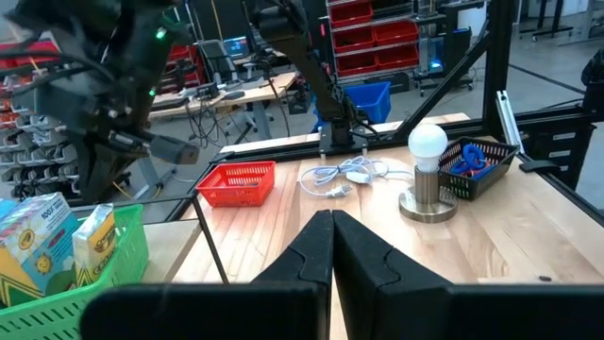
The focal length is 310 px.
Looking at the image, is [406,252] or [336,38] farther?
[336,38]

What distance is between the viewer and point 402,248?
466mm

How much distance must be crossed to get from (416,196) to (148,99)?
0.436m

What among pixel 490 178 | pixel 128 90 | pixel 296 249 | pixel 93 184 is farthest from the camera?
pixel 490 178

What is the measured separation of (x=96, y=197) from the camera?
33.3 centimetres

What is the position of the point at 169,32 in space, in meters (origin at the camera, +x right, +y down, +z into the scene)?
(-0.144, -0.150, 0.323)

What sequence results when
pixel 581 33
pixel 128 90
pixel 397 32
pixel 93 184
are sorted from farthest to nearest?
pixel 581 33 > pixel 397 32 > pixel 93 184 > pixel 128 90

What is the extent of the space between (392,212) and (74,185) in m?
3.123

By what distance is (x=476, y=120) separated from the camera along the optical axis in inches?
31.05

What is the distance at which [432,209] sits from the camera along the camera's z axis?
51.1cm

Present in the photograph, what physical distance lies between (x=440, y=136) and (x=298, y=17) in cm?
31.2

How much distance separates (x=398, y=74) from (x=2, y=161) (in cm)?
440.9

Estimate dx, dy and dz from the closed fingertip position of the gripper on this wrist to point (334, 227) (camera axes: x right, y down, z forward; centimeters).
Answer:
(-0.1, -0.3, -2.0)

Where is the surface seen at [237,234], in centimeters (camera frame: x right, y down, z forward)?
(-12.7, 11.7, 58.0)

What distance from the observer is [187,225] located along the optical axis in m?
0.365

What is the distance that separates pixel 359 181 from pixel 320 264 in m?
0.591

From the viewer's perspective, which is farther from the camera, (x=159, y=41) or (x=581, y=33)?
(x=581, y=33)

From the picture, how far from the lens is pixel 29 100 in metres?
0.301

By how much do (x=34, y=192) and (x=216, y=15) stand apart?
3224mm

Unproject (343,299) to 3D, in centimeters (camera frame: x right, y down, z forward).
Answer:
(1.1, 3.5, 8.5)

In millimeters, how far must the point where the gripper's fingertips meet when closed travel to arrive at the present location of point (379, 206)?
484

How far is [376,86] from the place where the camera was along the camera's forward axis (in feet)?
7.168

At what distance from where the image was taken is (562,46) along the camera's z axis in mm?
4448

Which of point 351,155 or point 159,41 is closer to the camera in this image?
point 159,41

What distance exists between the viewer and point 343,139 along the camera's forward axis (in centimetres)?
79.4

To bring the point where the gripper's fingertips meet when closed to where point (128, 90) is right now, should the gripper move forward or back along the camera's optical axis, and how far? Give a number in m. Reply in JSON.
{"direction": "forward", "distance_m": 0.193}

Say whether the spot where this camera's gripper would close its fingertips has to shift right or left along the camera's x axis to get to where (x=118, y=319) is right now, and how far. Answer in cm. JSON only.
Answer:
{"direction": "left", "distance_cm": 3.2}
